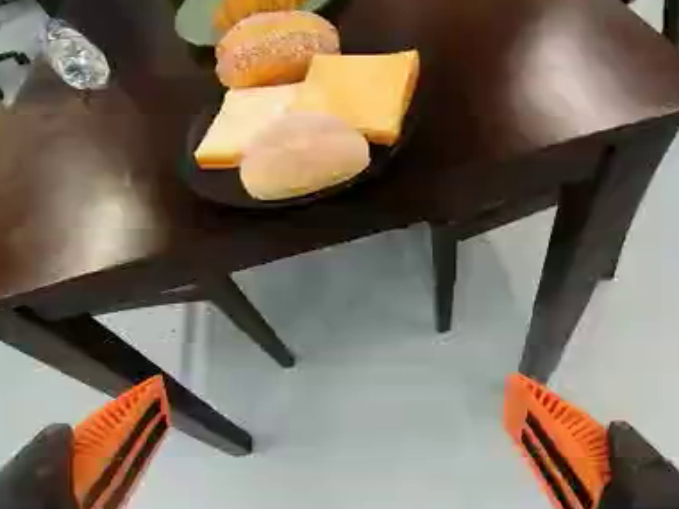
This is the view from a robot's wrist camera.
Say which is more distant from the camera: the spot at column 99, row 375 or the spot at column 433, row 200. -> the spot at column 99, row 375
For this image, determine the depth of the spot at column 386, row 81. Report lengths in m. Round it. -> 0.44 m
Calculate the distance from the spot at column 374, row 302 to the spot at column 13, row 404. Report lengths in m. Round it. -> 1.05 m
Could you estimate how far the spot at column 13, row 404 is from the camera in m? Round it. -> 1.16 m
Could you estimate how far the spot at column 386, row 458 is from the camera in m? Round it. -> 0.93 m
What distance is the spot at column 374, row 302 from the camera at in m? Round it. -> 1.18 m
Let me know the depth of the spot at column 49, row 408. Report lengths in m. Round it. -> 1.12 m
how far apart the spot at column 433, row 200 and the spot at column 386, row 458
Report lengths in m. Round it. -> 0.73 m
